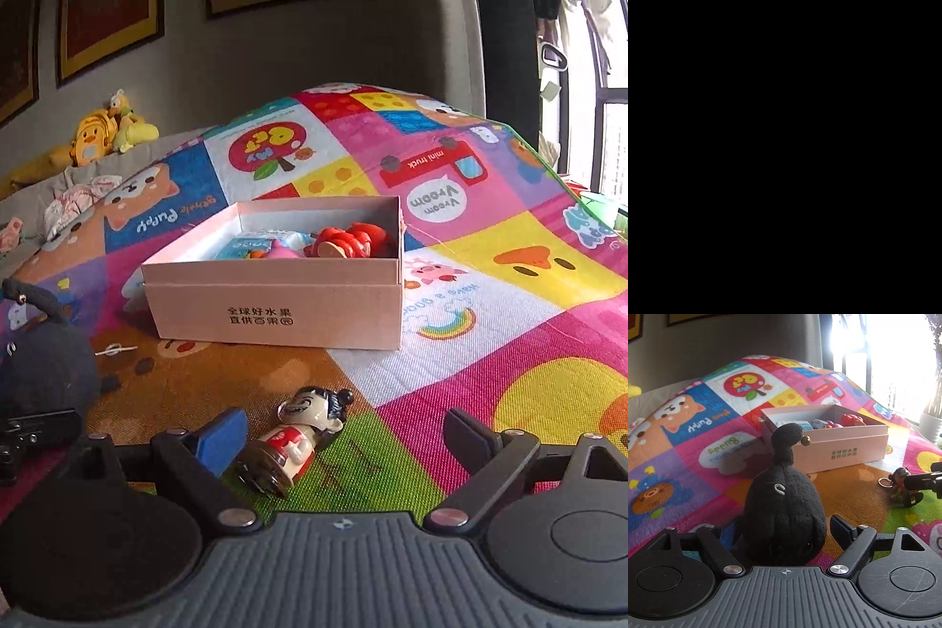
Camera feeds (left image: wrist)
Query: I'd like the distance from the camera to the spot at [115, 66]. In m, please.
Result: About 1.183 m.
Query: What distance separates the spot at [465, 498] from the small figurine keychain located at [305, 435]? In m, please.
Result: About 0.108 m.
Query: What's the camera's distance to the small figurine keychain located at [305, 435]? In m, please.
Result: About 0.161 m.
